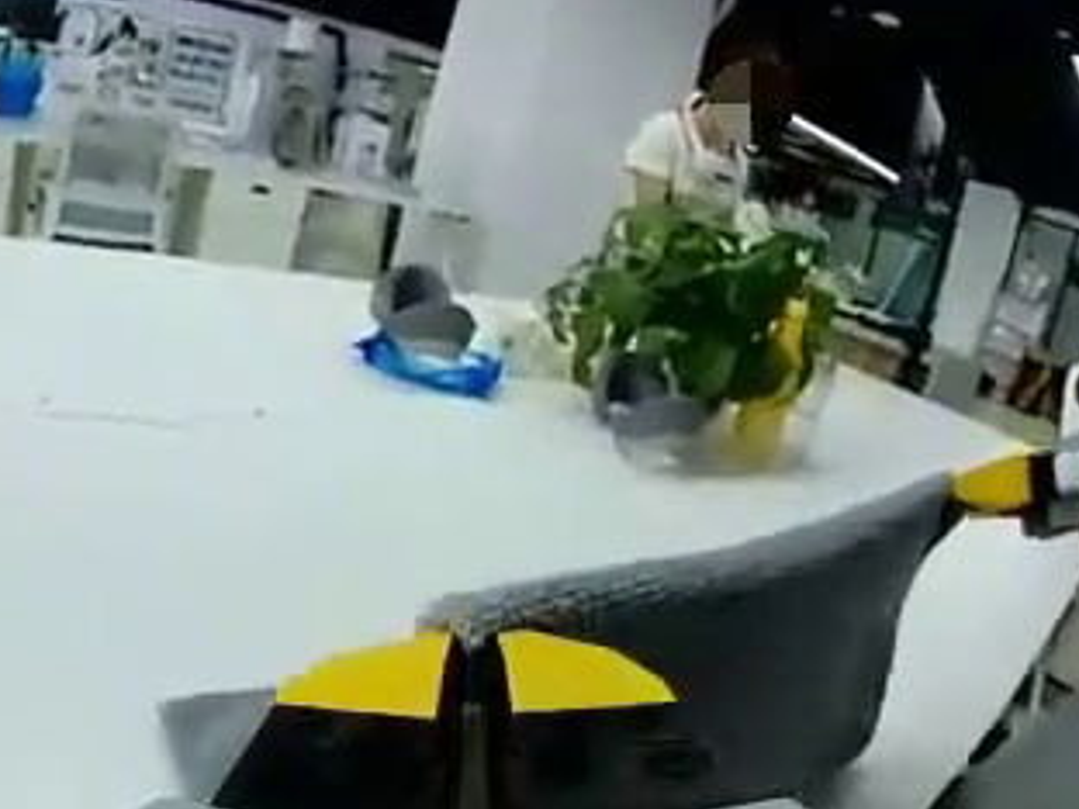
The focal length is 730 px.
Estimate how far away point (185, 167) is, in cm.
274.3
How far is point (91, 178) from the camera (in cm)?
248.4
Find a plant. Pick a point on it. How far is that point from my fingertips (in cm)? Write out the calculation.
Where the fingertips would meet: at (483, 580), depth ≈ 12.4 cm
Plant: at (683, 288), depth ≈ 84.9 cm
Forward = object depth - fingertip depth = 84.9 - 12.4 = 72.5 cm
Right of the fingertips ≈ 22.1 cm
Down from the fingertips ≈ -6.2 cm
Total distance = sqrt(forward^2 + right^2 + down^2) = sqrt(72.5^2 + 22.1^2 + (-6.2)^2) = 76.0 cm
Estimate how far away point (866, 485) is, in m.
0.87
